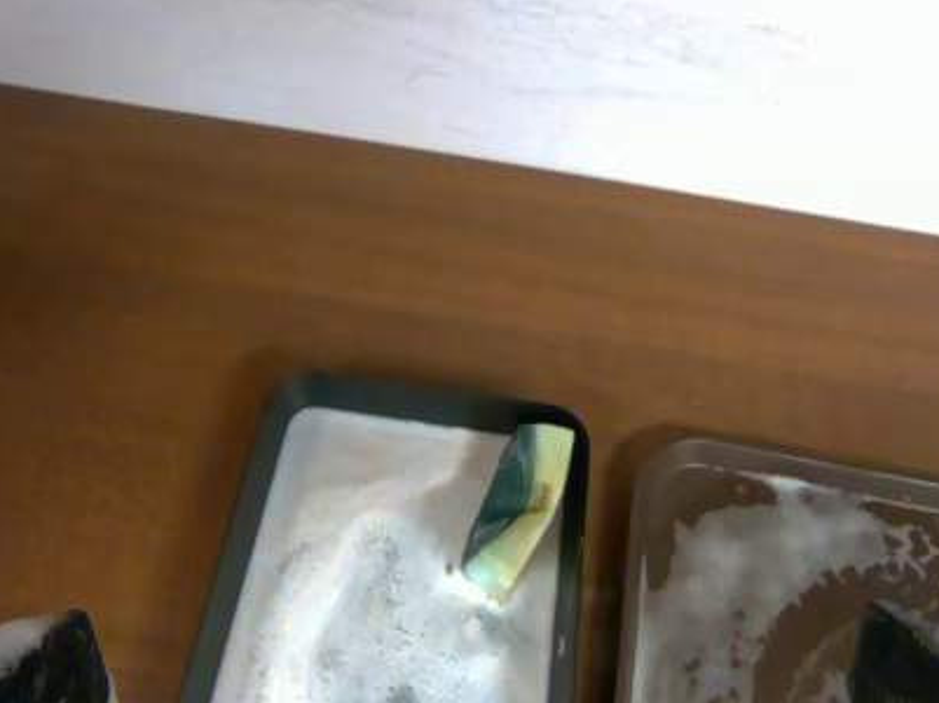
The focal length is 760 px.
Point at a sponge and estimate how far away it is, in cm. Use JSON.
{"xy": [523, 495], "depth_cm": 40.9}
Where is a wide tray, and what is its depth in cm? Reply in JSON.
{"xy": [321, 390], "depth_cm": 46.4}
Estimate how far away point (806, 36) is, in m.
0.466
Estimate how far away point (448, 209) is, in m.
0.563
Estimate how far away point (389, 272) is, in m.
0.531
